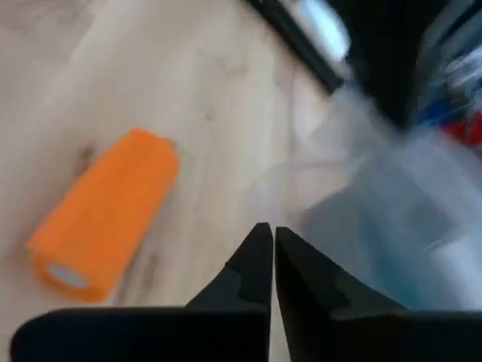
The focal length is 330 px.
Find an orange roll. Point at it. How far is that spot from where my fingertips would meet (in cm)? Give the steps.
Where the fingertips would meet: at (274, 238), depth ≈ 10.9 cm
Orange roll: at (83, 244), depth ≈ 16.1 cm
Ahead = object depth − fingertip depth = 16.1 − 10.9 = 5.2 cm
Right of the fingertips ≈ -9.0 cm
Down from the fingertips ≈ 1.2 cm
Total distance = √(ahead² + right² + down²) = √(5.2² + (-9.0)² + 1.2²) = 10.5 cm
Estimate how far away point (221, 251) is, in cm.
28.1
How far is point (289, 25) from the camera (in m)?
0.54
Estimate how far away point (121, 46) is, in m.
0.28
